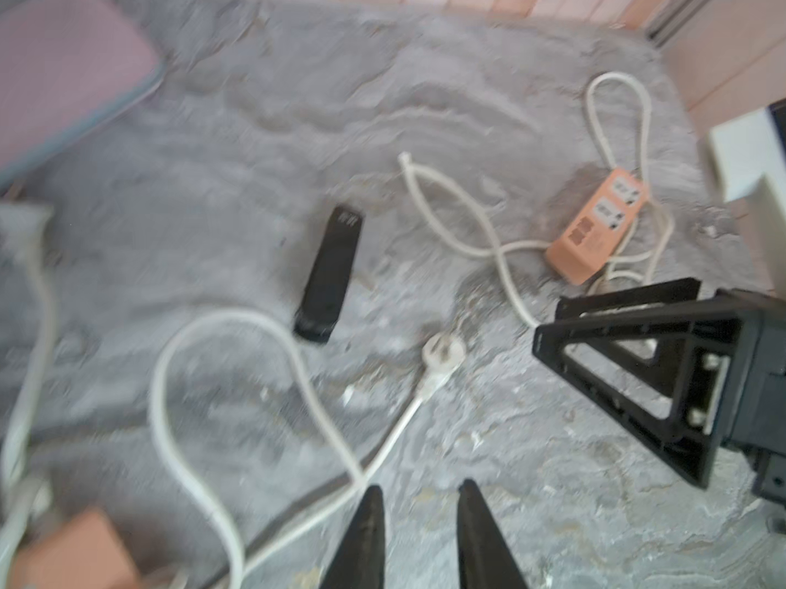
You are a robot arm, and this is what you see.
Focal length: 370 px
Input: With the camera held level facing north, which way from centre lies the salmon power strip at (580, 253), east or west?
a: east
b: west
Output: a
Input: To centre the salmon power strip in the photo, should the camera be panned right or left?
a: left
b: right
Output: b
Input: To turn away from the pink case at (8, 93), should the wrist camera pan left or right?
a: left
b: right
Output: b
